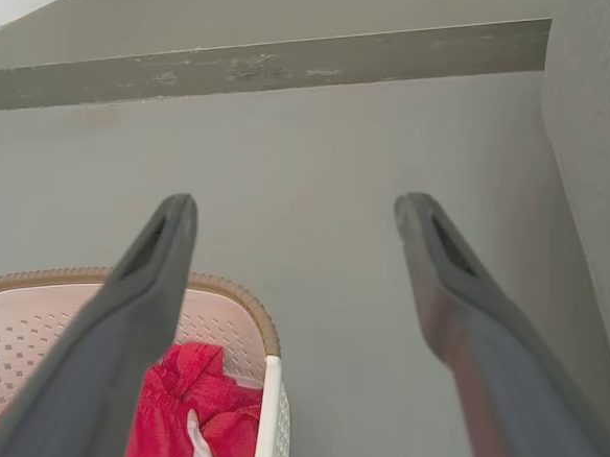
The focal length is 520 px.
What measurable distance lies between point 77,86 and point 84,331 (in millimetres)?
744

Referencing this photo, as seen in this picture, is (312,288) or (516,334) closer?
(516,334)

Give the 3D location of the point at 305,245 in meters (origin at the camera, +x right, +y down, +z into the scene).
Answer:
(0.001, 0.017, 0.530)

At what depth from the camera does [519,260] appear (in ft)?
1.57

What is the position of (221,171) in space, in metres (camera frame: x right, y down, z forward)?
(-0.099, -0.068, 0.609)

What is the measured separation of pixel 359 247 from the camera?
0.52 m

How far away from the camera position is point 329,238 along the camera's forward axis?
1.742 feet

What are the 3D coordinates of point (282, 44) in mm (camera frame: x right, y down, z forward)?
(-27, -231, 623)

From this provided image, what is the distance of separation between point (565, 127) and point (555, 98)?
0.04 meters

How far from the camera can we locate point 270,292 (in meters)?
0.51

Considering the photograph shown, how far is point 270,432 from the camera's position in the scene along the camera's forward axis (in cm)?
28.9

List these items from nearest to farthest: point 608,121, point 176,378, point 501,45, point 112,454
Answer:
1. point 112,454
2. point 608,121
3. point 176,378
4. point 501,45

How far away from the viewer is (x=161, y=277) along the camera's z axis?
8.9 cm

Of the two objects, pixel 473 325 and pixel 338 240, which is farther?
pixel 338 240

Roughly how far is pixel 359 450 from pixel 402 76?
1.426ft

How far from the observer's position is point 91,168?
2.158 feet

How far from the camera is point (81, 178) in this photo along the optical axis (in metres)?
0.65

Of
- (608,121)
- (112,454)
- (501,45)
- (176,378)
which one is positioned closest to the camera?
(112,454)

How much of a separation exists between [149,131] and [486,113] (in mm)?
428

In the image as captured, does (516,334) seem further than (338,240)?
No

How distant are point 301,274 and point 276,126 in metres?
0.22

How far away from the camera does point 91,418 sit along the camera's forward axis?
0.223ft

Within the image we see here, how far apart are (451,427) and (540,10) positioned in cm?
45.4
